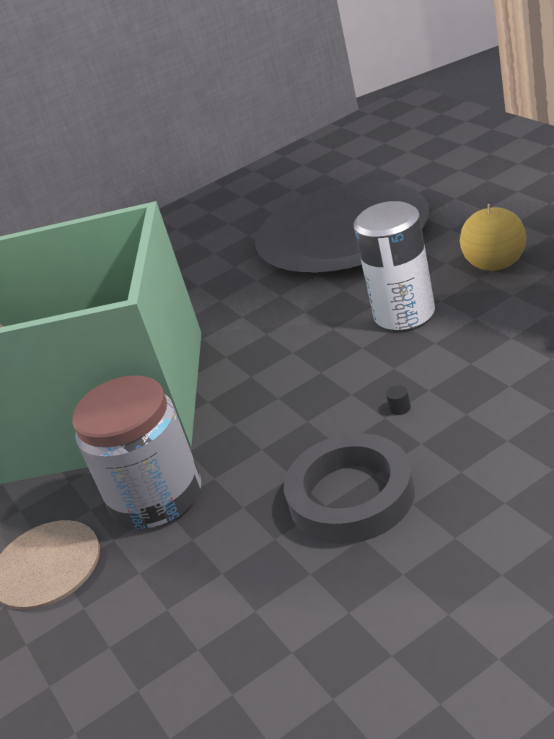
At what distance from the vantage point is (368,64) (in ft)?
13.194

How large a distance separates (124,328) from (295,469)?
0.197m

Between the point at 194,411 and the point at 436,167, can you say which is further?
the point at 436,167

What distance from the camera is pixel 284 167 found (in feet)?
4.674

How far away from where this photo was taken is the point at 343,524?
797 millimetres

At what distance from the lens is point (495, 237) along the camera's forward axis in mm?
1038

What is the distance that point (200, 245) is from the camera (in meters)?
1.293

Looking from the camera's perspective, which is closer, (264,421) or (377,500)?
(377,500)

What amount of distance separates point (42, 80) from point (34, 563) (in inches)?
32.42

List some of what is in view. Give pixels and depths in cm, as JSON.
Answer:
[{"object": "cap", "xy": [398, 400], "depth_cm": 91.4}, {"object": "jar", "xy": [136, 452], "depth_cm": 82.5}]

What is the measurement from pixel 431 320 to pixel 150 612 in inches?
17.02

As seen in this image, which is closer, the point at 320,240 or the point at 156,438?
the point at 156,438

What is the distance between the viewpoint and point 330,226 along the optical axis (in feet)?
4.074

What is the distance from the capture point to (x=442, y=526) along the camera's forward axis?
0.801 m

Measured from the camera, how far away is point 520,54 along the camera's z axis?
2319mm

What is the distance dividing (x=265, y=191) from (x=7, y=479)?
1.936ft

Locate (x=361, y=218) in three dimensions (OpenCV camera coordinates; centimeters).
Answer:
(8.5, -15.2, 99.2)

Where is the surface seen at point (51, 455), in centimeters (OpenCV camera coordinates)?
(-22.1, 8.4, 96.4)
